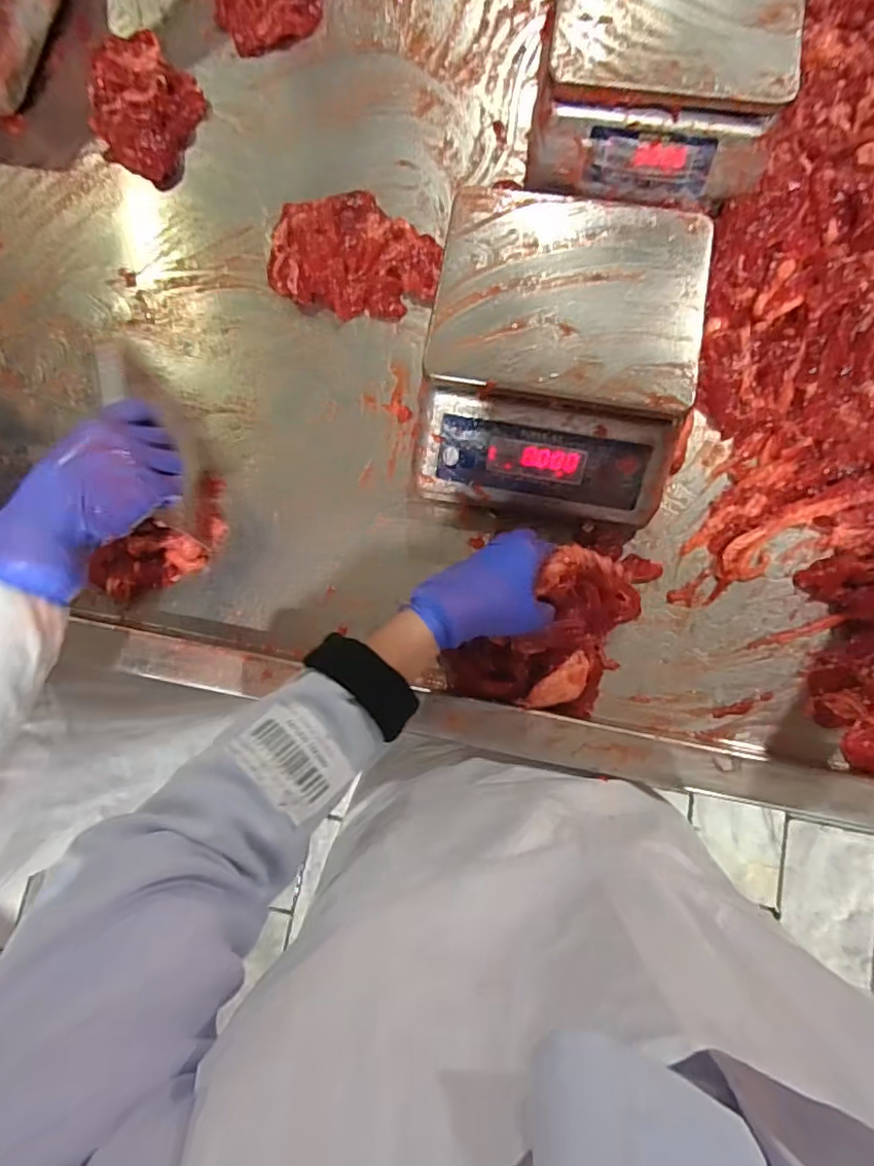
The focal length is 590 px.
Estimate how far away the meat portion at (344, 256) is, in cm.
62.6
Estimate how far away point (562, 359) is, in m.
0.49
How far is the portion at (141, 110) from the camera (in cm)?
66.4
